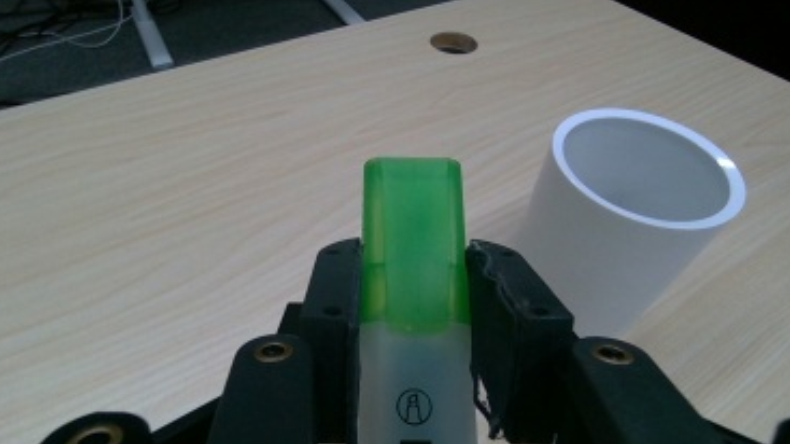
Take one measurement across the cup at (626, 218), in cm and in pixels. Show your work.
Actual size: about 8.4 cm
Edges: (549, 144), (682, 271)
Size in the image = sqrt((682 - 549)^2 + (271 - 144)^2) = 184 px
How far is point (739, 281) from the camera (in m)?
0.299
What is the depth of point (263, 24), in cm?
185.0
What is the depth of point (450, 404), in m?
0.090
